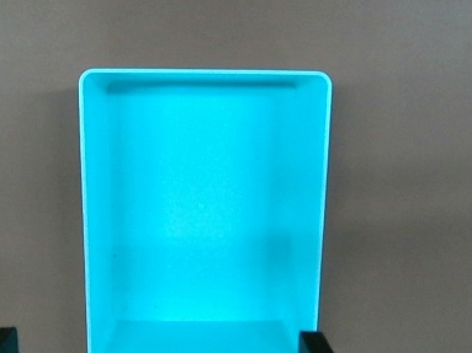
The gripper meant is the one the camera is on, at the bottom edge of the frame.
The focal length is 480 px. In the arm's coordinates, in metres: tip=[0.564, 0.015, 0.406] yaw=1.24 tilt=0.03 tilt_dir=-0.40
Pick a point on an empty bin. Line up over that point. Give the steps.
Empty bin: at (206, 229)
Where the gripper would land: (182, 168)
Offset right in the image ≈ 0.028 m
Offset up in the image ≈ -0.074 m
Image right, in the arm's axes = (cos(yaw), sin(yaw)) = (cos(1.24), sin(1.24)) = (0.325, 0.946)
Image up, in the arm's axes = (-sin(yaw), cos(yaw)) = (-0.946, 0.325)
Move = offset right × image right + offset up × image up = 0.028 × (0.325, 0.946) + (-0.074) × (-0.946, 0.325) = (0.079, 0.002) m
New position = tip + move = (0.564, 0.015) + (0.079, 0.002) = (0.643, 0.017) m
Distance to move = √(0.079² + 0.002²) = 0.079 m
Already lined up (within 0.02 m)? 0.079 ≥ 0.02, so no
